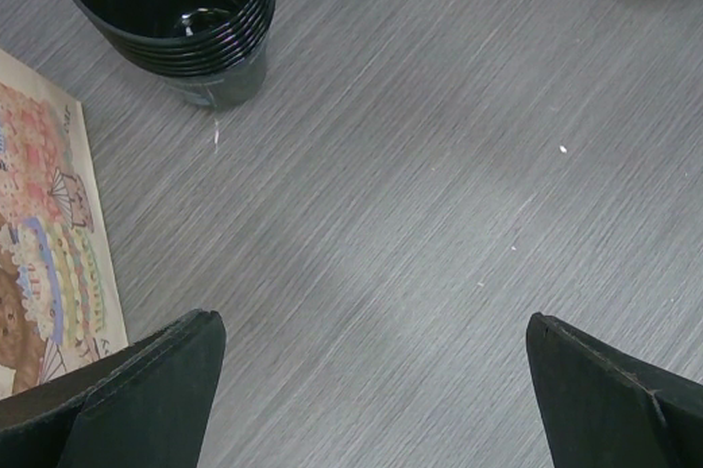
> What's the distance between the gripper's fingertips and the teddy-bear printed bag seen at (35, 293) (m)? Just the number.
0.19
